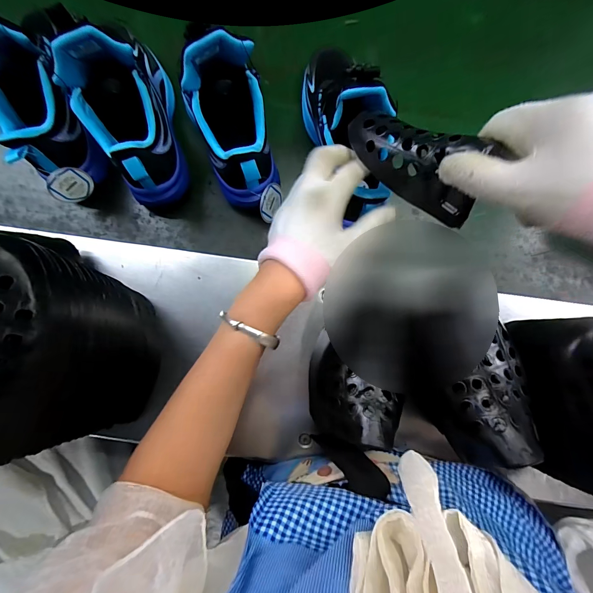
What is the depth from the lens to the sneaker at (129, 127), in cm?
36.7
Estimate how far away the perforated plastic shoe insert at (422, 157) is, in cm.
25.7
